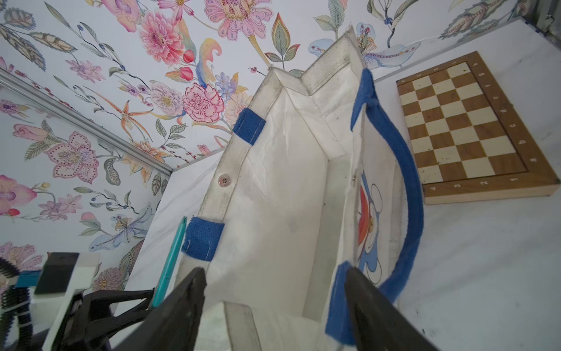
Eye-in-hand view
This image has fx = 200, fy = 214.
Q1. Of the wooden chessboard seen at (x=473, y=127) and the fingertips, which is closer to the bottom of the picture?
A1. the fingertips

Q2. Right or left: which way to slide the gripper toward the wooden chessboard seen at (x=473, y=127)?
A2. right

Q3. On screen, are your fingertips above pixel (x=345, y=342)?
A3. yes

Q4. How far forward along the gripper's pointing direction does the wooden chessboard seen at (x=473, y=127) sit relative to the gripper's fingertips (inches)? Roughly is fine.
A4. 9

